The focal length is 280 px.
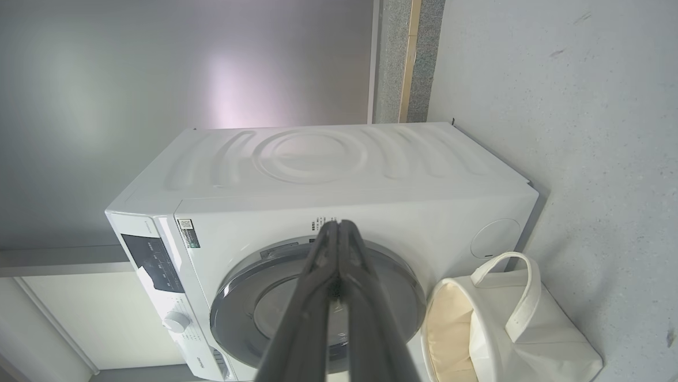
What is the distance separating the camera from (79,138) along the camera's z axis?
1222 millimetres

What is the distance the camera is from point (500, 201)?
1.795 ft

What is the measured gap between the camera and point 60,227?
56.06 inches

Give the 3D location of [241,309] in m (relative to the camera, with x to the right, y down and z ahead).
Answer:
(-0.202, 0.242, 0.586)

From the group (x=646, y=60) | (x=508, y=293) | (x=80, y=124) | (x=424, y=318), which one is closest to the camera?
(x=646, y=60)

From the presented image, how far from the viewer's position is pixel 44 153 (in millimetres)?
1230

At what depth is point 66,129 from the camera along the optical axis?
119.6 cm

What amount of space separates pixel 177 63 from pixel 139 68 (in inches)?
6.13

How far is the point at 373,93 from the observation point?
49.94 inches

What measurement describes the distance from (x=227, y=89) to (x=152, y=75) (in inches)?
11.73

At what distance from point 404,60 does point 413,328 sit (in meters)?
0.84

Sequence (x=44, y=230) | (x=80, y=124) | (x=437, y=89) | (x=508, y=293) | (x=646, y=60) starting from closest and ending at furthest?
(x=646, y=60) → (x=508, y=293) → (x=437, y=89) → (x=80, y=124) → (x=44, y=230)

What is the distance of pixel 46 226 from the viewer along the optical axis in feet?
4.64

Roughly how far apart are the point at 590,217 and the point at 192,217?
68.5 centimetres

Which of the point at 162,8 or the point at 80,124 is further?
the point at 80,124

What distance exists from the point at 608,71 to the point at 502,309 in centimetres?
42.5

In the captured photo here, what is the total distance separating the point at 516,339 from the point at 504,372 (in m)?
0.05

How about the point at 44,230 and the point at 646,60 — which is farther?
the point at 44,230

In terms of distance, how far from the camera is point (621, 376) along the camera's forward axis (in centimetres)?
42.5

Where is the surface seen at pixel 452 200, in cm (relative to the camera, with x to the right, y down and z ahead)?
(21.2, 1.7, 53.1)

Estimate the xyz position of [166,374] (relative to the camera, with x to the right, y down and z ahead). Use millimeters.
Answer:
(-1259, 1337, 2042)

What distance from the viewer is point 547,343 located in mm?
449

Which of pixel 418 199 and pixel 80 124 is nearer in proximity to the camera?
pixel 418 199
